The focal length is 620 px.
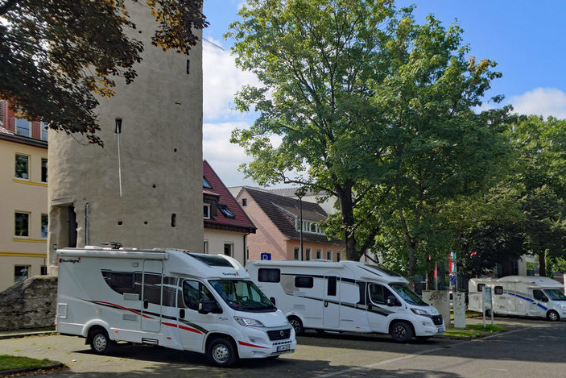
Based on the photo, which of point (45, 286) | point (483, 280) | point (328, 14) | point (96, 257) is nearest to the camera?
point (96, 257)

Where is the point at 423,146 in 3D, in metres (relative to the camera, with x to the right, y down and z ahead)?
(5.00, -1.51, 21.86)

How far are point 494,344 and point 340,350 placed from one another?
18.6 feet

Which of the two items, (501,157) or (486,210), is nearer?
(501,157)

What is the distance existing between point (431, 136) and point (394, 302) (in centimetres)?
622

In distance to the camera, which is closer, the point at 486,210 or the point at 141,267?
the point at 141,267

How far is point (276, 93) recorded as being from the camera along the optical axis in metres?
29.5

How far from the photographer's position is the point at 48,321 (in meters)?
23.0

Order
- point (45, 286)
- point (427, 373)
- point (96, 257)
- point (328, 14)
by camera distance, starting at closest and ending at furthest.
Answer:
point (427, 373) → point (96, 257) → point (45, 286) → point (328, 14)

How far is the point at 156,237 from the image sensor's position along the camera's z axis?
24425 mm

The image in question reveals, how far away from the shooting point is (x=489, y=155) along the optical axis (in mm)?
22545

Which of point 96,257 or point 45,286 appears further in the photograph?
point 45,286

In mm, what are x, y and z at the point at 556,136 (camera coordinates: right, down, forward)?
(19059, -3645, 42788)

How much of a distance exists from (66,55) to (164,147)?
36.0 feet

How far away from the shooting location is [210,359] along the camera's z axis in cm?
1390

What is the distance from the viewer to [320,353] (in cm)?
1669

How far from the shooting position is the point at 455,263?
36.8 metres

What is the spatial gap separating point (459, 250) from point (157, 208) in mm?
21305

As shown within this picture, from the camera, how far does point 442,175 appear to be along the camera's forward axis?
2380 centimetres

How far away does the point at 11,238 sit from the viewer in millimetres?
34479

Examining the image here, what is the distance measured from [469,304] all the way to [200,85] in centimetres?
2194

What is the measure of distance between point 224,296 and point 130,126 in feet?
40.6

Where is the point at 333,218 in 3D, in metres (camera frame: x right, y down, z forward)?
(2.49, 1.46, 30.25)
